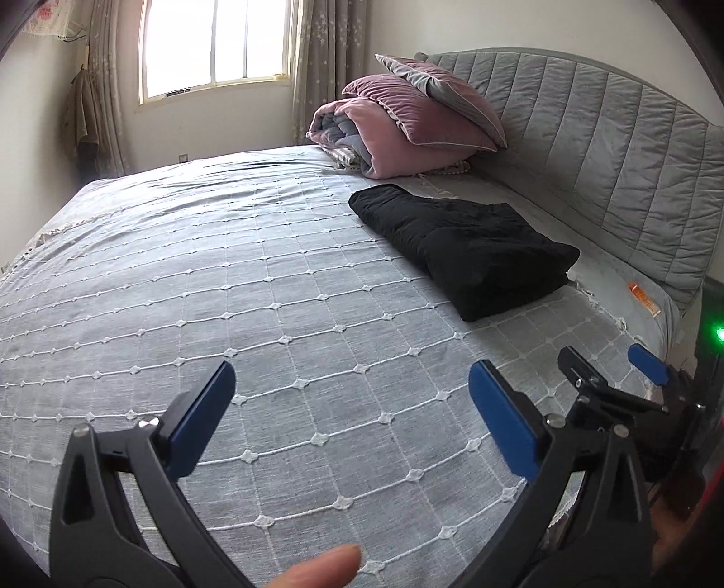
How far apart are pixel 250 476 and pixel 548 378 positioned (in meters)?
0.350

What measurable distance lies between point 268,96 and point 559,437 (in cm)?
265.5

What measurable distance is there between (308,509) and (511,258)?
36.2 cm

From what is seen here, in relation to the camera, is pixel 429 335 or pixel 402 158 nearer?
pixel 429 335

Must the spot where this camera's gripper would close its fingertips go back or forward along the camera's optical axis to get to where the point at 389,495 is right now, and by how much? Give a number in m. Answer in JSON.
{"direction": "forward", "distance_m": 0.058}

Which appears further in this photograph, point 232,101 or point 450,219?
point 232,101

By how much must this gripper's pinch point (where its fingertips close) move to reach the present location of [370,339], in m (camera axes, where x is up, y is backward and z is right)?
(-0.026, -0.202, 0.023)

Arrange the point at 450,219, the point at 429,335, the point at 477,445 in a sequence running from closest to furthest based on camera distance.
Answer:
the point at 477,445 → the point at 429,335 → the point at 450,219

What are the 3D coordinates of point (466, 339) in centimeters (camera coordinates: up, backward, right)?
(-6.4, -33.1, 14.6)

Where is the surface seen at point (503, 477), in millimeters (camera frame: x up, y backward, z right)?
(-179, -189, 144)

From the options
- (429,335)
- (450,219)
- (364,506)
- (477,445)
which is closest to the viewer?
(364,506)

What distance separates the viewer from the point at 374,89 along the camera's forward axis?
84.1cm

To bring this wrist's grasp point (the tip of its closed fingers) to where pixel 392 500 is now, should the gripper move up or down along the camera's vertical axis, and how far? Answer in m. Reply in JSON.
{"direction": "down", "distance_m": 0.144}

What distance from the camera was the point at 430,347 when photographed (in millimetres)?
322

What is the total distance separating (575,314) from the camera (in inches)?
14.36

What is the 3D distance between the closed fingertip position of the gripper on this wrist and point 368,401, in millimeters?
158

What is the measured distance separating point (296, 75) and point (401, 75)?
4.774 ft

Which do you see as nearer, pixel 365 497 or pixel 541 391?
pixel 365 497

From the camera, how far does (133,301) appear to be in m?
0.358

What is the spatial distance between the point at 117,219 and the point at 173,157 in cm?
175.0

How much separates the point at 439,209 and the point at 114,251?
0.721 metres

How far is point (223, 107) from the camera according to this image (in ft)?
6.027

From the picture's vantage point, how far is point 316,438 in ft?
0.758

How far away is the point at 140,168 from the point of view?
5.769ft

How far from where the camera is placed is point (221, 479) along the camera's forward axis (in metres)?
0.186

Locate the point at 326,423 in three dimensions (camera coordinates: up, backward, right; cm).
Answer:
(-12.9, -24.5, -2.4)

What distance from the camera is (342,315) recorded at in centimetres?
36.4
